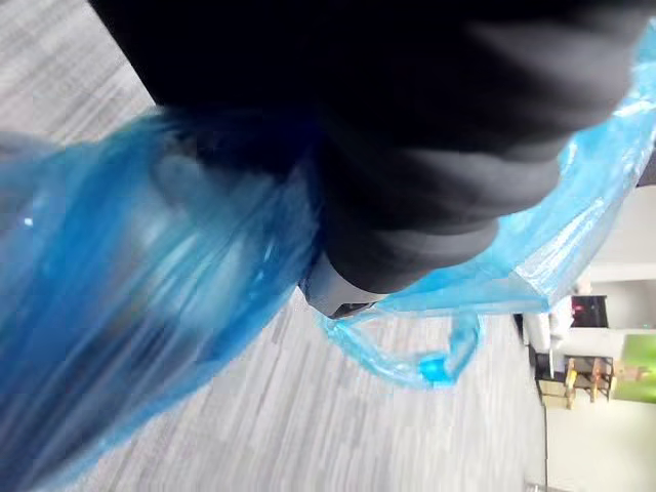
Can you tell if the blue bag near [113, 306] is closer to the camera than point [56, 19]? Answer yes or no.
yes

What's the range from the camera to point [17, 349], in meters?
Depth: 0.072 m.

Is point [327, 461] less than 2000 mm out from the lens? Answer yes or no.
yes

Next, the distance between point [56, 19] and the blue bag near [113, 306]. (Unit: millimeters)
It's about 734 mm.

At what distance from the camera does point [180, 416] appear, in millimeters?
661 mm or so.

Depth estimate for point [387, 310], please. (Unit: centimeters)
Around 11.3 cm.

